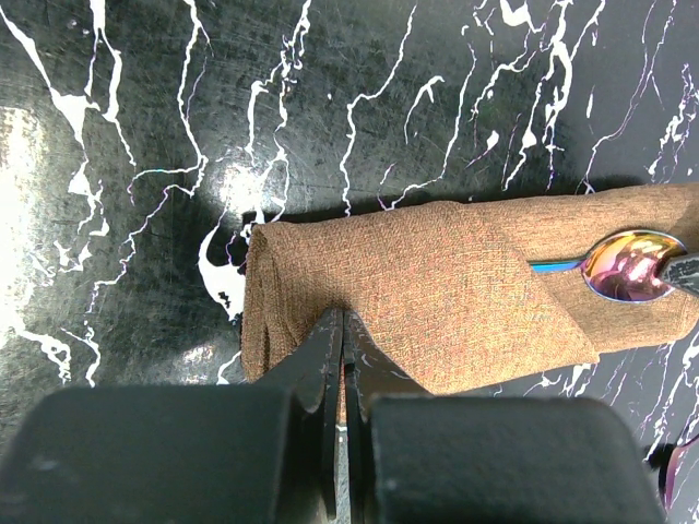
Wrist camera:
The estimated depth of the spot at pixel (471, 299) from the camera is 0.165 m.
The camera sees the spot at pixel (568, 52) at a depth of 0.183 m.
From the viewpoint of this photo, the spot at pixel (516, 292) is 0.172 m away.
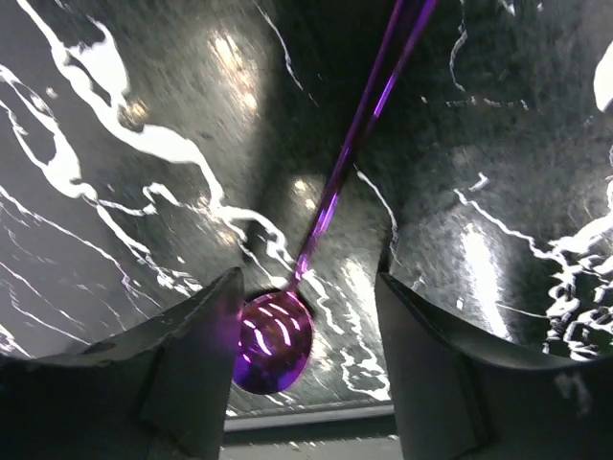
The estimated depth of the spot at pixel (9, 136) from the camera is 0.132 m.
The camera sees the spot at pixel (157, 62) at a depth of 0.108 m.
From the viewpoint of this photo, the spot at pixel (172, 344) is 0.080 m away.
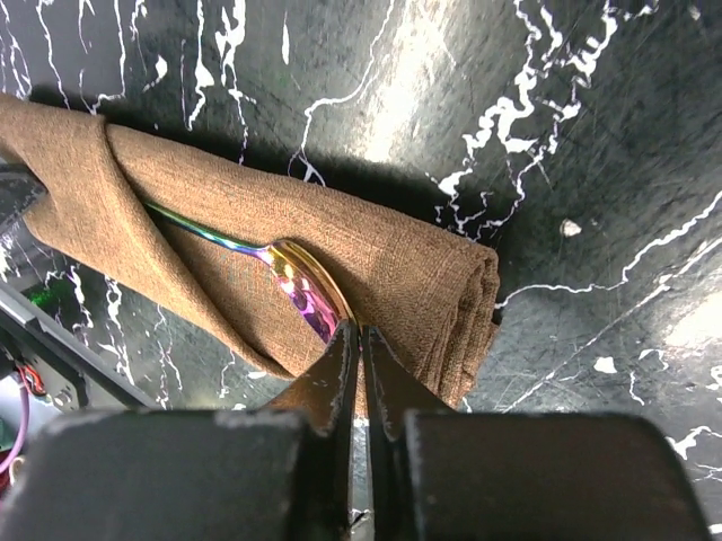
The estimated depth of the spot at pixel (399, 236) from the camera is 0.125 m.
The camera sees the spot at pixel (327, 176) at a depth of 0.154 m.
From the viewpoint of this photo, the spot at pixel (582, 262) is 0.127 m away.
